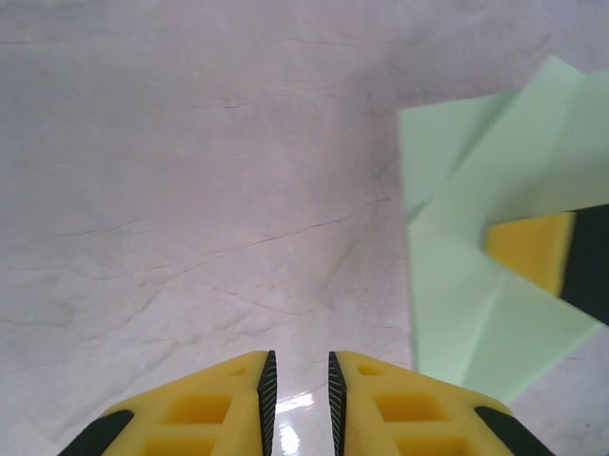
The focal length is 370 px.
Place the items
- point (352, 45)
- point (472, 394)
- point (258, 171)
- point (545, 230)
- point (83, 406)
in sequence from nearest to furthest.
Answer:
point (472, 394) → point (545, 230) → point (83, 406) → point (258, 171) → point (352, 45)

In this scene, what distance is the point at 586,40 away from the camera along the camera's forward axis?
0.43 meters

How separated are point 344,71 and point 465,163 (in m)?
0.12

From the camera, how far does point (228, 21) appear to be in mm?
219

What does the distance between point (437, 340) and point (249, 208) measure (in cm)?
12.5

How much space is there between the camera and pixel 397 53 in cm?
28.4

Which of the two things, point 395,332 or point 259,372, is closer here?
point 259,372

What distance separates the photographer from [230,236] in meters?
0.21

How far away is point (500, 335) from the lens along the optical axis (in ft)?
0.59

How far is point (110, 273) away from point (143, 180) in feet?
0.16

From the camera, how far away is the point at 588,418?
39.6 cm

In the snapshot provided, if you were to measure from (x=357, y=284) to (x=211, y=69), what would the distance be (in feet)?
0.53

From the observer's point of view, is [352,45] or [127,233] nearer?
[127,233]

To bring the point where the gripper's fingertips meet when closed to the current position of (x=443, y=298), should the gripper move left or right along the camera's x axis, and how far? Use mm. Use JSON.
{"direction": "right", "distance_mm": 72}

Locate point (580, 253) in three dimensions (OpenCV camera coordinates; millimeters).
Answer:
(110, 9, 144)

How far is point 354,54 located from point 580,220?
0.18 meters

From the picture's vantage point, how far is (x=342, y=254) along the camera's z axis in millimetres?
251

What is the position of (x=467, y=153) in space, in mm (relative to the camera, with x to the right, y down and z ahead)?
(84, -38, 184)

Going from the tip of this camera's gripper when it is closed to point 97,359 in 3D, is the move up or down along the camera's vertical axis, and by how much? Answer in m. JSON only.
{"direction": "down", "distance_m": 0.028}

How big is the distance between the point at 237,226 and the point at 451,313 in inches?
4.87

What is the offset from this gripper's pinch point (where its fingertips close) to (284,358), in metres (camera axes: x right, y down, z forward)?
(-0.010, 0.044, 0.134)

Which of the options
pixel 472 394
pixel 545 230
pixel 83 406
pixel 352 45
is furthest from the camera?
pixel 352 45

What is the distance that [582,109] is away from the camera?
17.5cm

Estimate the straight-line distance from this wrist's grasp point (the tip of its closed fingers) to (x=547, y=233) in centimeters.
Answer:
12.2

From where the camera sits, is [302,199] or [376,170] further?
[376,170]

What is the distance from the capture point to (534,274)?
0.509 feet

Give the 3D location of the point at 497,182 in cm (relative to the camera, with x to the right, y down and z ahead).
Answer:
(9.7, -2.3, 18.2)
